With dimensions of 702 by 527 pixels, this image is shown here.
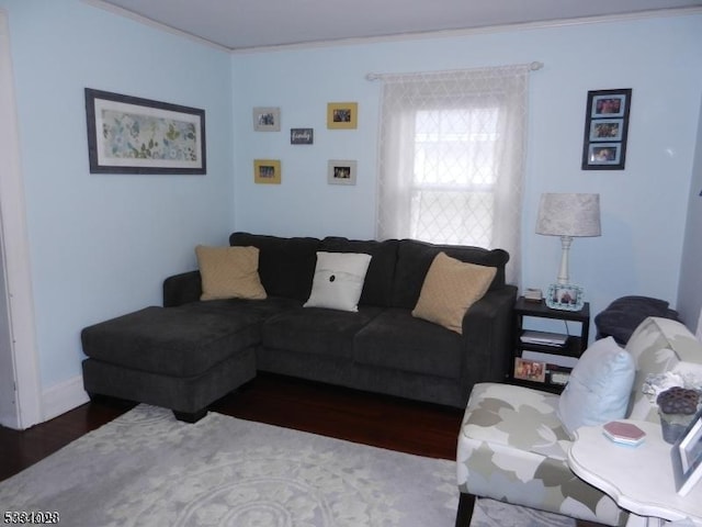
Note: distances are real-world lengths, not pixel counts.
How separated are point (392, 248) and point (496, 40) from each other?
1.61 meters

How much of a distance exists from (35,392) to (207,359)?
37.7 inches

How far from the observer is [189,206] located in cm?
386

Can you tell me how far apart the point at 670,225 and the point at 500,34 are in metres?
1.69

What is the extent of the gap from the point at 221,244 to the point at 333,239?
1.07 m

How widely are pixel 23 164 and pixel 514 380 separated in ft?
10.3

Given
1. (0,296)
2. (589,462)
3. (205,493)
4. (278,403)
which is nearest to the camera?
(589,462)

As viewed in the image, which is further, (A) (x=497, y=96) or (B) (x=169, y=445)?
(A) (x=497, y=96)

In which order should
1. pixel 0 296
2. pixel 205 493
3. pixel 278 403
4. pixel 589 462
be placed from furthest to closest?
pixel 278 403 > pixel 0 296 > pixel 205 493 > pixel 589 462

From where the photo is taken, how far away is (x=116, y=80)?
3141mm

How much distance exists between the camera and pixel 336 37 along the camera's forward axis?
12.3 ft

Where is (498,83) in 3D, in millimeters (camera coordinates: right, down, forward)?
(1018, -1237, 3455)

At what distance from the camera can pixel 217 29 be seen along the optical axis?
11.7 feet

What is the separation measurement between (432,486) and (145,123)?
9.28ft

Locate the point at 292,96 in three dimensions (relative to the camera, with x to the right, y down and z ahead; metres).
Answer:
(-0.48, -1.36, 4.09)

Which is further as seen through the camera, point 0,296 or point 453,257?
point 453,257

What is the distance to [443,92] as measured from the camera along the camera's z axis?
3.59m

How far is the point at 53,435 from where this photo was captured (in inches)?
105

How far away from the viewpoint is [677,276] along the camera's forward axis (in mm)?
3221

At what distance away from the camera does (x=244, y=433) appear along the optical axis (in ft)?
8.86

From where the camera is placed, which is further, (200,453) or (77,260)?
(77,260)

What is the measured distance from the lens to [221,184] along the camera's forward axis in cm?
422

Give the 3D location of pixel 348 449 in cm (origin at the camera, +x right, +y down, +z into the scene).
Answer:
(-1, 95, 256)
